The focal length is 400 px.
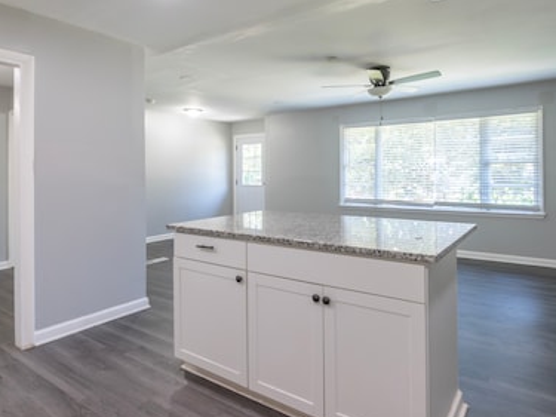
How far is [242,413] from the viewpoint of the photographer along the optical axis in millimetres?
2182

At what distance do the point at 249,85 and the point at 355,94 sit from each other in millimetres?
1602

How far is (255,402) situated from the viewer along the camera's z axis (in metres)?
2.27

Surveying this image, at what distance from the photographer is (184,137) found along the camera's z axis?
763 centimetres

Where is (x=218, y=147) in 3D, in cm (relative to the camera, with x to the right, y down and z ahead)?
(-127, -135, 842)

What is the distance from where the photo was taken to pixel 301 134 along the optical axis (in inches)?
282

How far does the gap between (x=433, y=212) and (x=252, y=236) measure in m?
4.44

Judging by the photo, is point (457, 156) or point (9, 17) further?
point (457, 156)

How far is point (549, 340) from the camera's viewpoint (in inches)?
117

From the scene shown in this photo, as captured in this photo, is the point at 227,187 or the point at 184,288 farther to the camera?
the point at 227,187

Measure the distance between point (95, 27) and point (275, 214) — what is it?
2.02 m

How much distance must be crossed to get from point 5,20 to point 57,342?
2.31m

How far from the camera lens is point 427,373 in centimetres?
164

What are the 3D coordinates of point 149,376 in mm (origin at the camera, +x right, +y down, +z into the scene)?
(-796, 1018, 2571)

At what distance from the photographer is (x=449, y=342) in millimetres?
1962

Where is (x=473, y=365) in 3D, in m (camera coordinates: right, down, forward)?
(1.26, 1.00, 2.64)

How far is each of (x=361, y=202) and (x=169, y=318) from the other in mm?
4010

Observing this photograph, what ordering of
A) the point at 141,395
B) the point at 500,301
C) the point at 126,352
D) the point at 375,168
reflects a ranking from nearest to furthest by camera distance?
the point at 141,395
the point at 126,352
the point at 500,301
the point at 375,168

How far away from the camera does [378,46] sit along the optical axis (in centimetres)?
344

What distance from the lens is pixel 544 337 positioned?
302cm

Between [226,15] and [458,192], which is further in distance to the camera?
[458,192]

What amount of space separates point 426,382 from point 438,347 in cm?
18

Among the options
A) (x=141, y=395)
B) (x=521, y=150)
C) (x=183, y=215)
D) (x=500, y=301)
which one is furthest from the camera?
(x=183, y=215)
